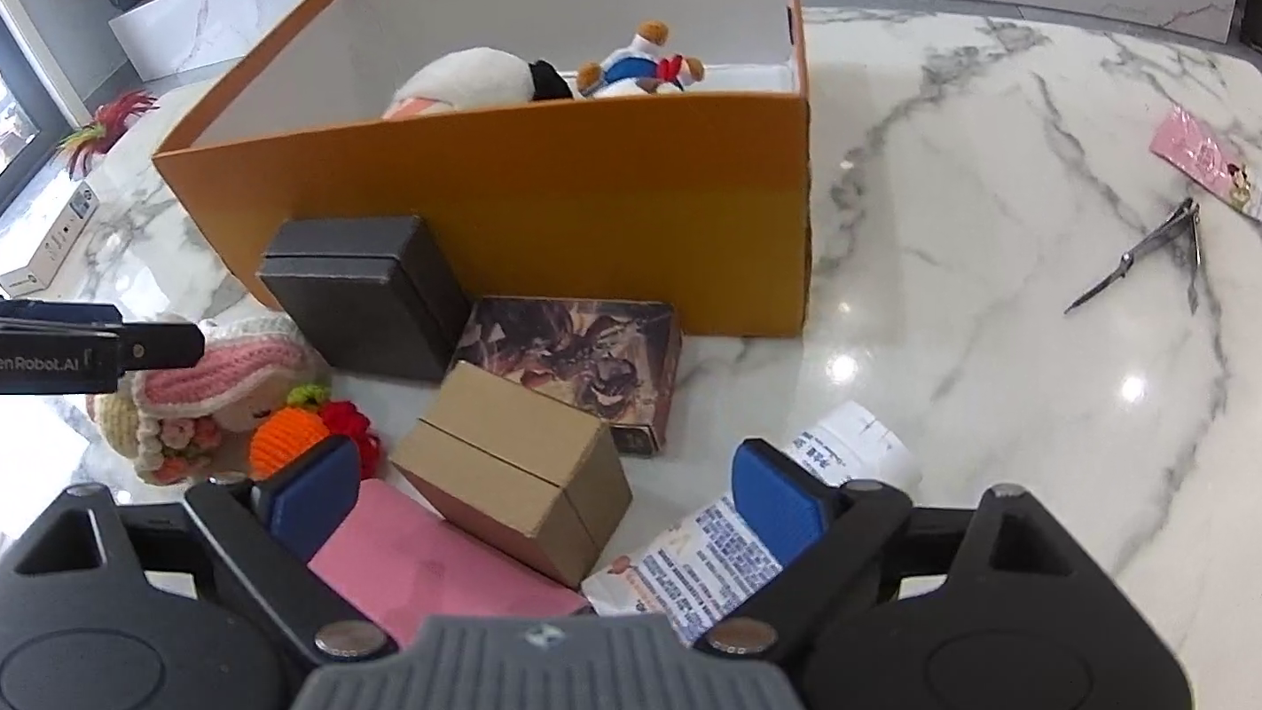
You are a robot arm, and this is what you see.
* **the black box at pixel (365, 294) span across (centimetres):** 8.1
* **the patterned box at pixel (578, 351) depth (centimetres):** 25.3
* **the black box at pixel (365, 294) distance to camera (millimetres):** 248
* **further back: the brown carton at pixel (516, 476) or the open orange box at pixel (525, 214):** open orange box
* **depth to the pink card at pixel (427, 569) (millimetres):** 206
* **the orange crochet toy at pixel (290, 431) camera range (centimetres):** 24.2
